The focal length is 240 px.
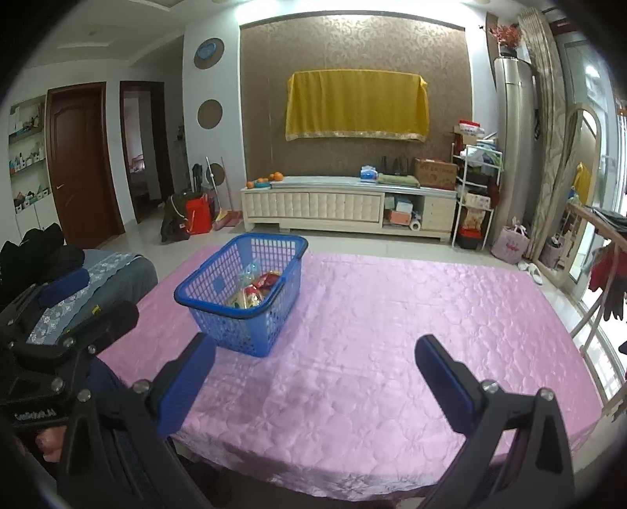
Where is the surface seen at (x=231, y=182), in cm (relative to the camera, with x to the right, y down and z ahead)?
(-78.2, -79.0, 206.5)

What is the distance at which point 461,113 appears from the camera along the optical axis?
4.582 feet

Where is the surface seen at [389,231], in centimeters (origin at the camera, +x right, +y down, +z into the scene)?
(56.0, -26.0, 172.5)

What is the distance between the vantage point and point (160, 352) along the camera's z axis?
372 mm

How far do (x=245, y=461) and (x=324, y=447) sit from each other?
12.0cm

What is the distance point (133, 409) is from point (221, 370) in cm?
34.1

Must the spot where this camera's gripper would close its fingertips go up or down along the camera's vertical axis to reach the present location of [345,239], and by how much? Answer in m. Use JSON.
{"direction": "up", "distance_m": 0.231}

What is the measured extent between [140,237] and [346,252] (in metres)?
2.111

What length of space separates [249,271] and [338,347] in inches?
9.36

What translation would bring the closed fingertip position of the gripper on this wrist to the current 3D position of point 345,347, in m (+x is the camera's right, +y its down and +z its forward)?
(0.053, 0.105, 0.268)

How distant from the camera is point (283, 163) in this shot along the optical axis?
1958 millimetres

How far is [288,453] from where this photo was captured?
238 mm

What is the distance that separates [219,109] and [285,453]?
237.5 centimetres

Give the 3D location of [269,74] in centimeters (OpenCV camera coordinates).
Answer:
(-38.5, -162.9, 153.1)

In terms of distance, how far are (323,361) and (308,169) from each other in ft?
6.092

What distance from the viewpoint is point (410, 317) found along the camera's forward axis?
453 mm

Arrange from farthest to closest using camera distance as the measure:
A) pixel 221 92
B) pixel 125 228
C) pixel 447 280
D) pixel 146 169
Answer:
pixel 146 169, pixel 125 228, pixel 221 92, pixel 447 280

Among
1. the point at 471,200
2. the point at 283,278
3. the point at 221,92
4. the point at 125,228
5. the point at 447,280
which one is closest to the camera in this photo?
the point at 283,278

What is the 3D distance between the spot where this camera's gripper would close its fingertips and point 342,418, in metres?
0.234

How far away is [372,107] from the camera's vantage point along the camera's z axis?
151.1cm

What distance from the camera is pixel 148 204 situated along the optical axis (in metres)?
3.050

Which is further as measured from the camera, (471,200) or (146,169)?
(146,169)

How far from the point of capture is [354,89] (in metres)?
1.452

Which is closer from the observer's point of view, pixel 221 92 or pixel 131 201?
pixel 221 92

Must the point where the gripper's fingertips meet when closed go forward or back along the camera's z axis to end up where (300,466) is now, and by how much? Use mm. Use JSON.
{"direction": "forward", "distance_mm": 94}

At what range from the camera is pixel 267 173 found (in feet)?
6.656
